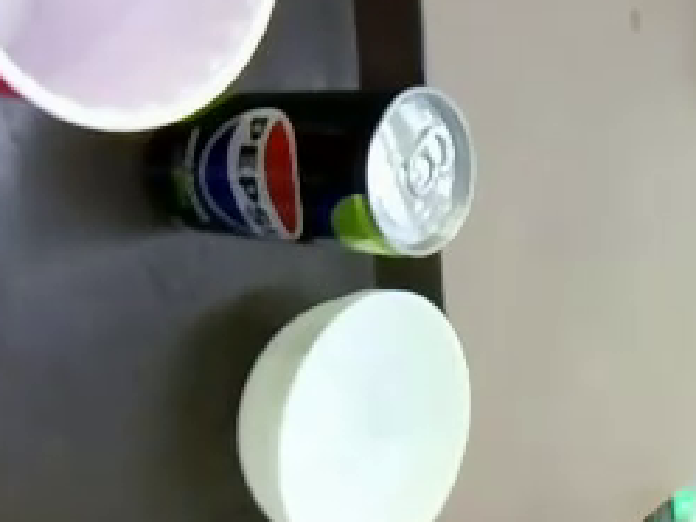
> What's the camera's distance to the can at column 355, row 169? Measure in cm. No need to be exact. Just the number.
30
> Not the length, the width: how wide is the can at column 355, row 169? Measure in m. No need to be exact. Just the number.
0.05
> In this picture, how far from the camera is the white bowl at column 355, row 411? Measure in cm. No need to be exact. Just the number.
40
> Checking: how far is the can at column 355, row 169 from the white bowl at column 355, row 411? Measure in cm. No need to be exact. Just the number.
13
